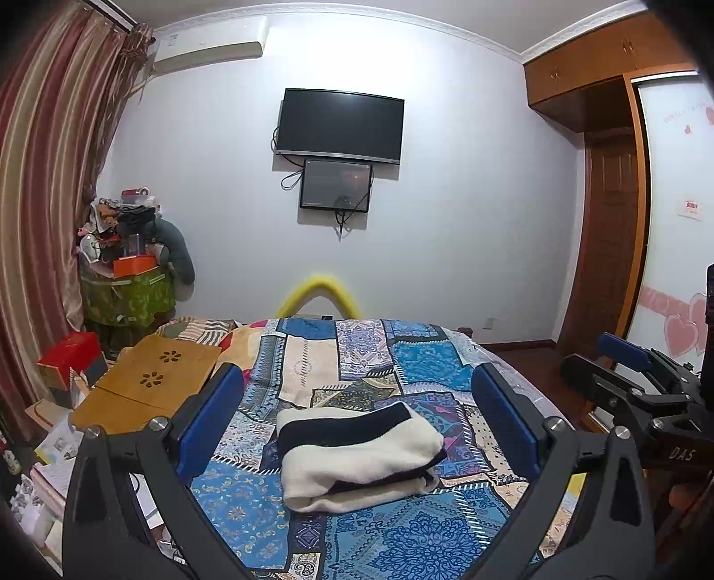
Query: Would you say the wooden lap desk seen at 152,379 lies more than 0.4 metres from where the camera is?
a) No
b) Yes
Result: b) Yes
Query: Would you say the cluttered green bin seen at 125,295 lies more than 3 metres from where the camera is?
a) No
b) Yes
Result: a) No
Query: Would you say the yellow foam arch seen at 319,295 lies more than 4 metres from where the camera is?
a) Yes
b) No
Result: b) No
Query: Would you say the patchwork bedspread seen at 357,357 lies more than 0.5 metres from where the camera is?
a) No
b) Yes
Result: b) Yes
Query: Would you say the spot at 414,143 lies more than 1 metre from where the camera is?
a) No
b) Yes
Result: b) Yes
